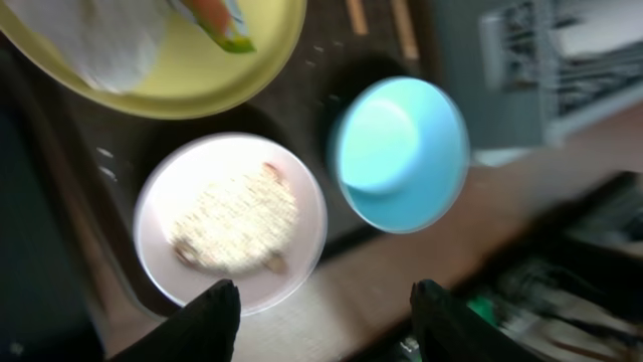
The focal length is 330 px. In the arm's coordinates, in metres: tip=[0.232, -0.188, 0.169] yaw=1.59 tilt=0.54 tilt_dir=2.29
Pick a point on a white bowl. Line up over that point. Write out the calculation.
White bowl: at (231, 218)
Where the gripper would land: (231, 201)
Error right in the image ≈ 0.000 m
Error up in the image ≈ -0.013 m
Image right, in the arm's axes = (cos(yaw), sin(yaw)) = (cos(1.59), sin(1.59)) = (-0.019, 1.000)
Image up, in the arm's axes = (-sin(yaw), cos(yaw)) = (-1.000, -0.019)
Move = error right × image right + error up × image up = 0.000 × (-0.019, 1.000) + (-0.013) × (-1.000, -0.019) = (0.013, 0.000) m
New position = tip + move = (0.232, -0.188) + (0.013, 0.000) = (0.245, -0.188) m
Length of the move = √(0.013² + 0.000²) = 0.013 m
Lined up before moving (within 0.02 m)? 0.013 < 0.02, so yes
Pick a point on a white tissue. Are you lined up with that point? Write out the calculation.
White tissue: at (95, 40)
Where the gripper would land: (231, 201)
Error right in the image ≈ -0.080 m
Error up in the image ≈ 0.106 m
Image right, in the arm's axes = (cos(yaw), sin(yaw)) = (cos(1.59), sin(1.59)) = (-0.019, 1.000)
Image up, in the arm's axes = (-sin(yaw), cos(yaw)) = (-1.000, -0.019)
Move = error right × image right + error up × image up = -0.080 × (-0.019, 1.000) + 0.106 × (-1.000, -0.019) = (-0.104, -0.082) m
New position = tip + move = (0.232, -0.188) + (-0.104, -0.082) = (0.128, -0.270) m
Length of the move = √((-0.104)² + (-0.082)²) = 0.132 m
Lined up (within 0.02 m)? 0.132 ≥ 0.02, so no
